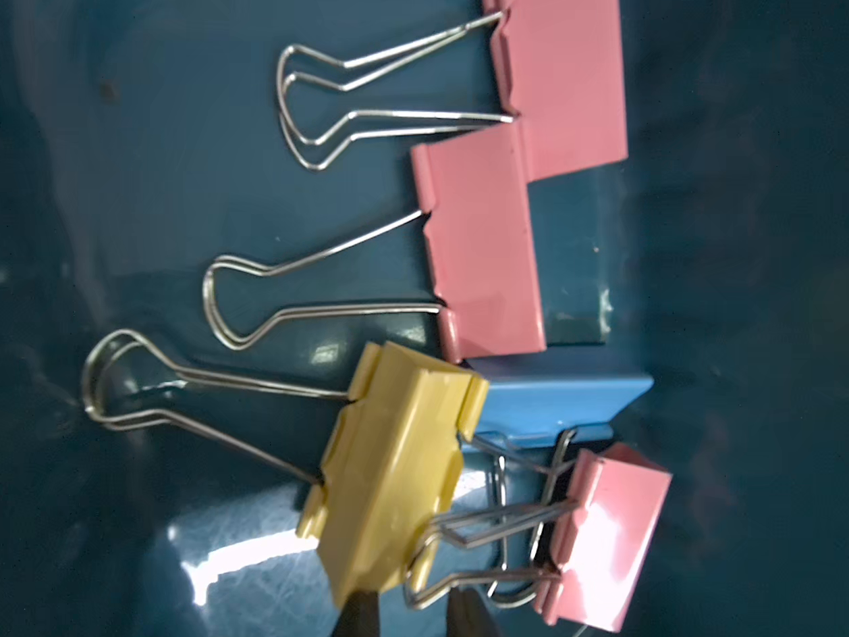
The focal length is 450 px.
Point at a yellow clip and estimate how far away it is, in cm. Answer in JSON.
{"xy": [394, 461], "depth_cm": 9.5}
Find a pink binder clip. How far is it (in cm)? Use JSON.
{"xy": [606, 517], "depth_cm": 12.9}
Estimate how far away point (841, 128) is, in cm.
8.0
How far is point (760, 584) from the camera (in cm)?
11.3
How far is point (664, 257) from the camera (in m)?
0.117
